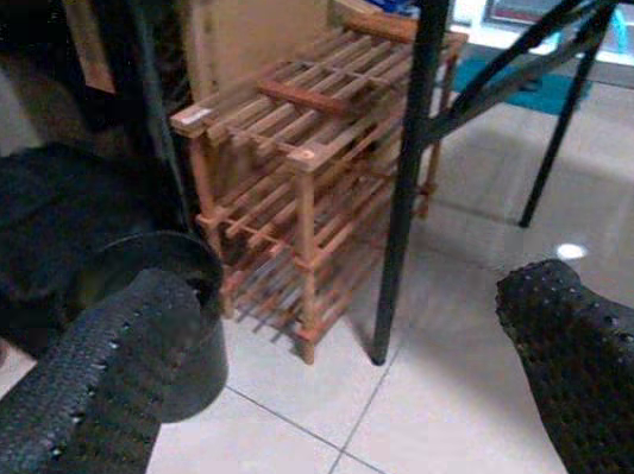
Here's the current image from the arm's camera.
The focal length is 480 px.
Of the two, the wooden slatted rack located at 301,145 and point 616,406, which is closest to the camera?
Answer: point 616,406
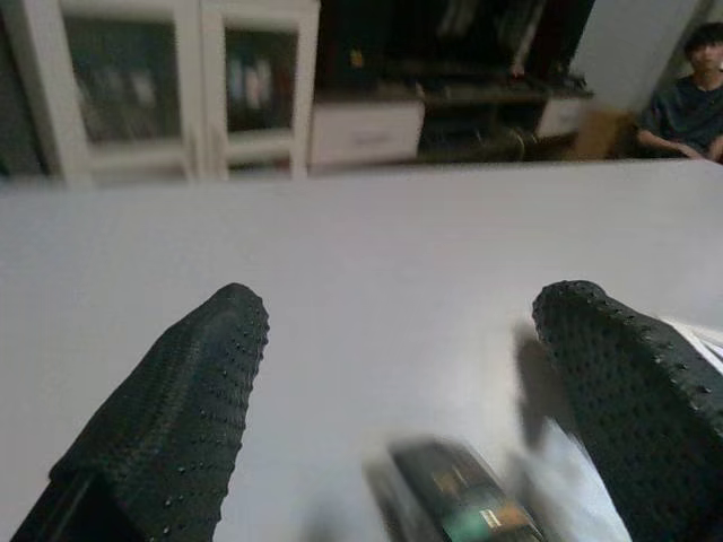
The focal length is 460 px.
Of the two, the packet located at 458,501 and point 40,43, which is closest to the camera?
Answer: packet located at 458,501
